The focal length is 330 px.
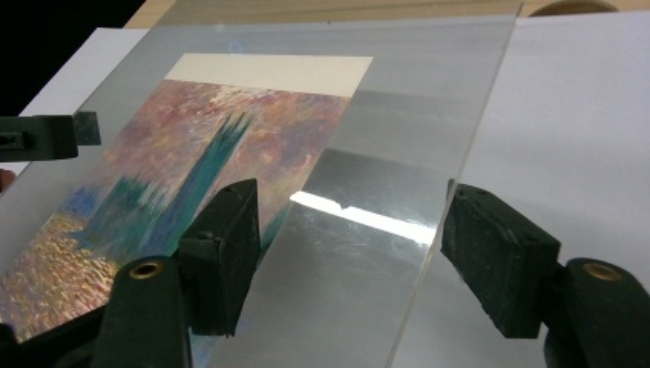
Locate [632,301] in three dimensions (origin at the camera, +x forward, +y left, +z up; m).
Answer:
(0.056, -0.052, -0.020)

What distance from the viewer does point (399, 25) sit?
216 millimetres

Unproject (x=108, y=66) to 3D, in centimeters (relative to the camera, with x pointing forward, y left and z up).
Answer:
(37.9, 24.7, 13.5)

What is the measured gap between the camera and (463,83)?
174 millimetres

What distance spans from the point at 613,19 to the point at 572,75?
3.5 centimetres

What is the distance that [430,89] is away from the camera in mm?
181

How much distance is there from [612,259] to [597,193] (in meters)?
0.026

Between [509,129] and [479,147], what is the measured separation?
0.052 feet

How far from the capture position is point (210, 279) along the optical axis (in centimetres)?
6.5

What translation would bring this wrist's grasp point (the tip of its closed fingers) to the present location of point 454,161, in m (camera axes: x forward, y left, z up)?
(0.042, -0.052, 0.019)

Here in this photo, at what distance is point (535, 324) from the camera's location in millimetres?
69

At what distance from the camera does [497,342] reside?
4.68 inches

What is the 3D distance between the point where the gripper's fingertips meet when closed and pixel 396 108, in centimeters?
9.2

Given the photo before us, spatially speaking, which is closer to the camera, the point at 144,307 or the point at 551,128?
the point at 144,307

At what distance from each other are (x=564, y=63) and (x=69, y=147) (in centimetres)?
25.8

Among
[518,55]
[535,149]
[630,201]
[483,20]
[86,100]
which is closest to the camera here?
[630,201]

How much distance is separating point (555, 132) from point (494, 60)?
0.053 metres

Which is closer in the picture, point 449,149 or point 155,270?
point 155,270

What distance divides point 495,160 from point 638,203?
0.166ft

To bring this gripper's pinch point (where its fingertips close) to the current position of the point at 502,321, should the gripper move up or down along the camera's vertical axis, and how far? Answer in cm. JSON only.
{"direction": "down", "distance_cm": 2.1}

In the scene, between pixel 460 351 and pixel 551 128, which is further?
pixel 551 128

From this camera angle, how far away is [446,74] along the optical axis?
0.595ft

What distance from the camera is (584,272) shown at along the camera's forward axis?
6.3 centimetres

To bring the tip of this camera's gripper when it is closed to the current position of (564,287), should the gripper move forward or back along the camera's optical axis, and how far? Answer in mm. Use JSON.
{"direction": "back", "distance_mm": 50}

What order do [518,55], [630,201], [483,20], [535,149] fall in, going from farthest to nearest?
[483,20] → [518,55] → [535,149] → [630,201]

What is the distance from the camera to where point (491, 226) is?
0.072 m

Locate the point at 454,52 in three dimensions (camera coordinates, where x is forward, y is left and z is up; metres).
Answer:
(0.186, -0.074, 0.074)
